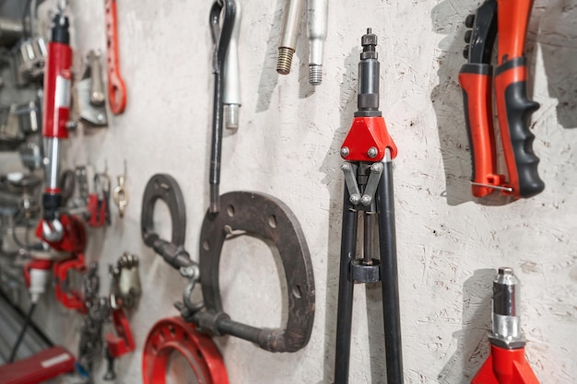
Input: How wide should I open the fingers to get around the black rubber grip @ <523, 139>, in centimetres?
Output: 3.0 cm
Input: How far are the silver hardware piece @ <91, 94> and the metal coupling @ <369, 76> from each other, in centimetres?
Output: 66.3 cm
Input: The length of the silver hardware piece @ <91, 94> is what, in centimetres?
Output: 15.3 cm
